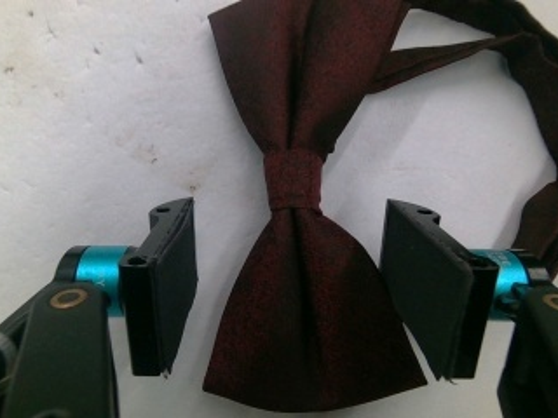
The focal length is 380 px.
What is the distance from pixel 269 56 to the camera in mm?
94

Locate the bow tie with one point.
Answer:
(311, 262)

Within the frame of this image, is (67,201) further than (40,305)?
Yes

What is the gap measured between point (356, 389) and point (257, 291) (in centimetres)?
3.1

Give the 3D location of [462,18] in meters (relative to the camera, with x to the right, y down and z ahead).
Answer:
(0.064, -0.067, 0.136)

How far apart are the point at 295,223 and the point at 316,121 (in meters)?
0.026

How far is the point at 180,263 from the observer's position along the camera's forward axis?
0.083 m

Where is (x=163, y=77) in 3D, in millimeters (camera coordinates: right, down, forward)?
(-38, -43, 121)

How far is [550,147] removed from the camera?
0.437 feet

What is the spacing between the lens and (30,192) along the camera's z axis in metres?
0.111

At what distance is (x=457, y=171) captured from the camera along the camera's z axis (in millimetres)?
129

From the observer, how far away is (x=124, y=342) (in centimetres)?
9.4

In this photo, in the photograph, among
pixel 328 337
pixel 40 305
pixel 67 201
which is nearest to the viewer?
pixel 40 305

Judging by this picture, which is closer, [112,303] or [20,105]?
[112,303]

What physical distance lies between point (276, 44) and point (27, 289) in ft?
0.328

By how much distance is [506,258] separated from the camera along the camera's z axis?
7.7 centimetres

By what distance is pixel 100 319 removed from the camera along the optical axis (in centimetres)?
5.9

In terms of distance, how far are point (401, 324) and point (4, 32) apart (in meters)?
0.148
